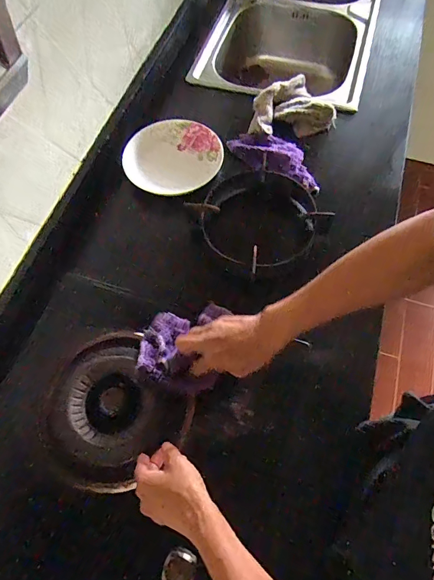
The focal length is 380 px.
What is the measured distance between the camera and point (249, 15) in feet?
3.739

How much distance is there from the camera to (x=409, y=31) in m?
1.175

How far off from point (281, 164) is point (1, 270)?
526 mm

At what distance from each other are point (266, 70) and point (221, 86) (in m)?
0.457

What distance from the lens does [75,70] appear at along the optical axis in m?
0.644

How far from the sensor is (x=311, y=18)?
1117 millimetres

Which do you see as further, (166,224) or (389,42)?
(389,42)

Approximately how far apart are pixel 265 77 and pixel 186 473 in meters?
1.303

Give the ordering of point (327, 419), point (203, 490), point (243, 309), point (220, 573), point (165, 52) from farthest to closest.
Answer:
1. point (165, 52)
2. point (243, 309)
3. point (327, 419)
4. point (203, 490)
5. point (220, 573)

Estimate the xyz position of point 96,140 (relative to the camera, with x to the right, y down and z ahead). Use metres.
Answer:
(-0.234, -0.289, 0.735)

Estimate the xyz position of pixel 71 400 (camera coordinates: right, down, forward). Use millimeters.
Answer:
(-206, 157, 538)

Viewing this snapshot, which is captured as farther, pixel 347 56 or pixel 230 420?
pixel 347 56

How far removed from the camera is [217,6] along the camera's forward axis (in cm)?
110.8

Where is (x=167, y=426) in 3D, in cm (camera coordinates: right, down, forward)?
(-7.0, 19.1, 53.2)

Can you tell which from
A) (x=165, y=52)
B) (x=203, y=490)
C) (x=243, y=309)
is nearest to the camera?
(x=203, y=490)

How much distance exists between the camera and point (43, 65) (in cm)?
55.9

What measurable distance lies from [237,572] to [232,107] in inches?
35.90

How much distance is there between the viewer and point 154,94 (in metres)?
0.865

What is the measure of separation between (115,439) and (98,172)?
486mm

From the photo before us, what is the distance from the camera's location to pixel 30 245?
653mm

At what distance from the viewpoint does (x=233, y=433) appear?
530 millimetres

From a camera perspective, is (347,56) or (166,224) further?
(347,56)

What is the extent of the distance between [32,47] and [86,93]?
6.09 inches
